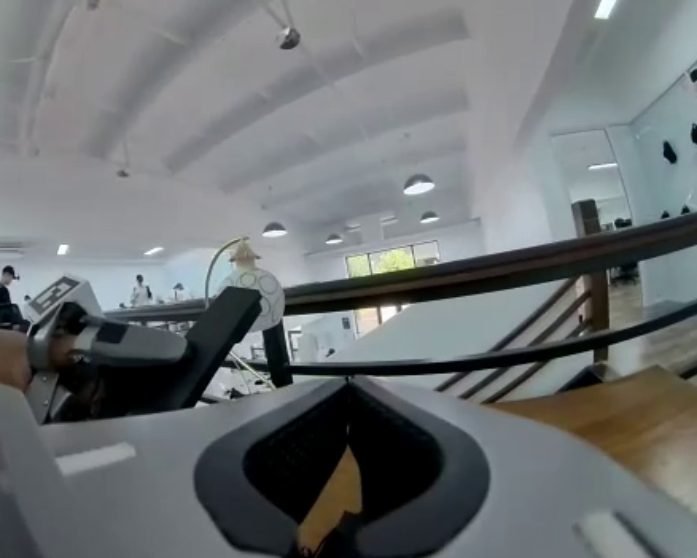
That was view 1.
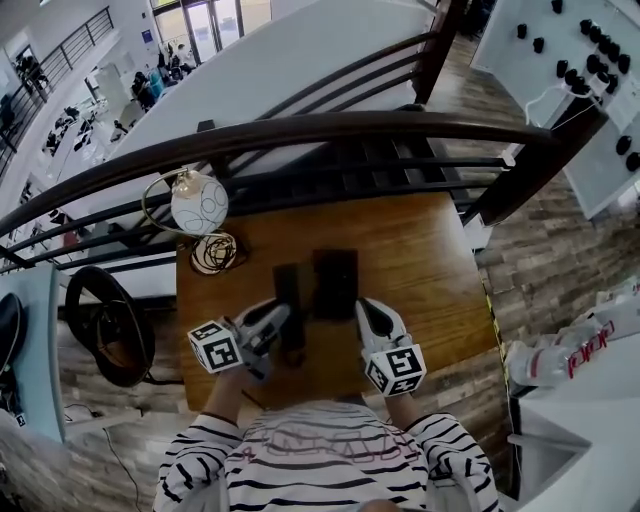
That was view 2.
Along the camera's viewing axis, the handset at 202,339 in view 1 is 0.18 metres out.
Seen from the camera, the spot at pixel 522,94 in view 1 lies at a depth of 1.56 metres.
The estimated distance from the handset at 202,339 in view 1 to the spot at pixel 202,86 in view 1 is 3.95 metres.
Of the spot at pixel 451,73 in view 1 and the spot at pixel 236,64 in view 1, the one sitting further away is the spot at pixel 451,73 in view 1.
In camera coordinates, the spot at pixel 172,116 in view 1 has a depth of 2.73 metres.
